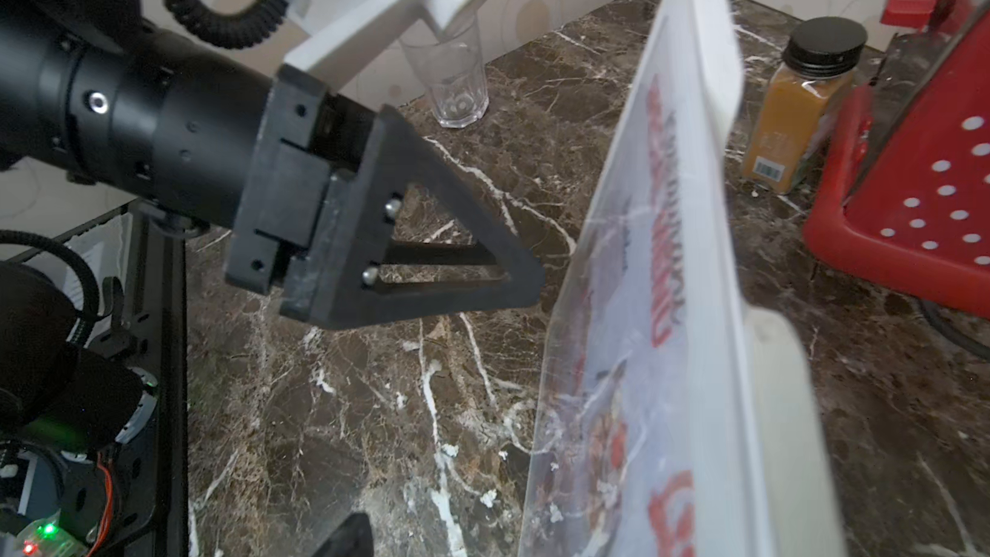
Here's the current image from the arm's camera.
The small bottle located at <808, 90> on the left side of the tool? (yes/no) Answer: no
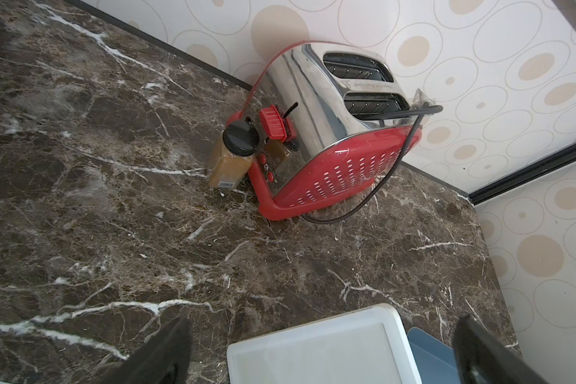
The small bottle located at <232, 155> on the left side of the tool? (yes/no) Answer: yes
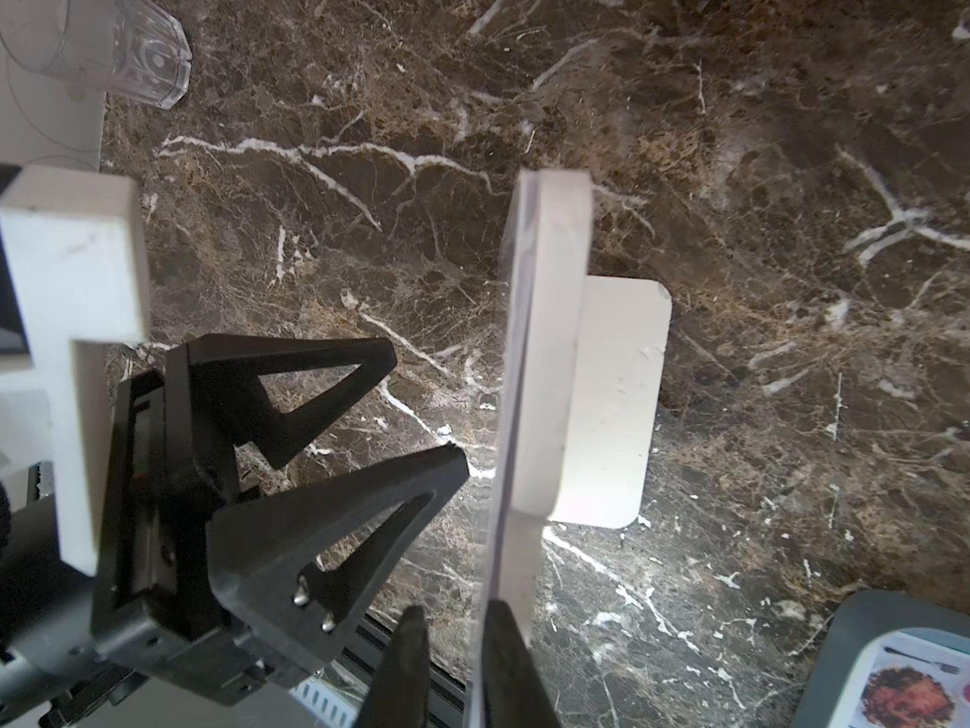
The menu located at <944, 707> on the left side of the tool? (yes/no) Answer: no
